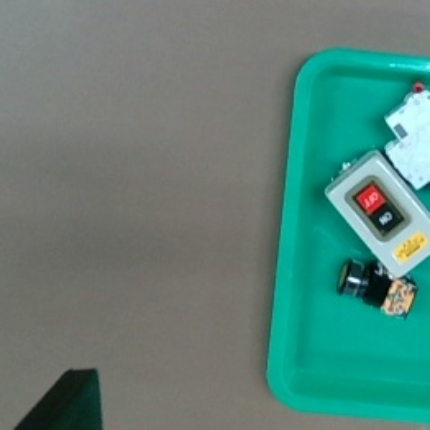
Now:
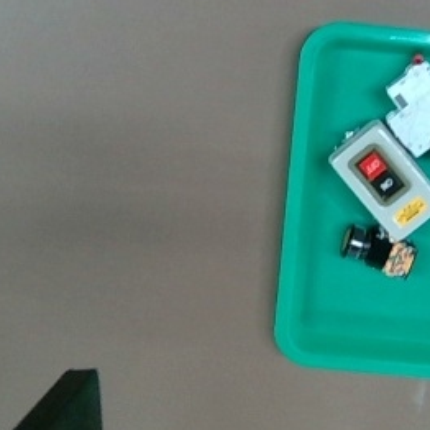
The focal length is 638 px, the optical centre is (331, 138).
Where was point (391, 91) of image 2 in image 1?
[390, 120]
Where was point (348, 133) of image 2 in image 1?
[345, 164]
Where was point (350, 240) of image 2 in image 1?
[347, 276]
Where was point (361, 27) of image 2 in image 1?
[359, 53]
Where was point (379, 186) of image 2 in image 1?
[378, 220]
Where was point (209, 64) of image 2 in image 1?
[200, 92]
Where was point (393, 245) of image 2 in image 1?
[392, 282]
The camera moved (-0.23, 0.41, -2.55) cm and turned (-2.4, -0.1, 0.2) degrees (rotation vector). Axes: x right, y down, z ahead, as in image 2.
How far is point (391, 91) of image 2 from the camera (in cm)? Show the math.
Same point in image 1: (390, 120)
Lens distortion: small
Without the rotation = (390, 120) rotated by (2.4, 0.1, -0.2) degrees = (391, 93)
Shift in y = 93 - 91 = 2 px, too small to triangulate
Depth by eye ≈ 56.7 cm
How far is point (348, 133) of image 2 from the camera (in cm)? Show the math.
Same point in image 1: (345, 164)
Lens distortion: small
Without the rotation = (345, 164) rotated by (2.4, 0.1, -0.2) degrees = (346, 137)
Shift in y = 137 - 133 = 4 px, too small to triangulate
Depth by eye ≈ 58.6 cm
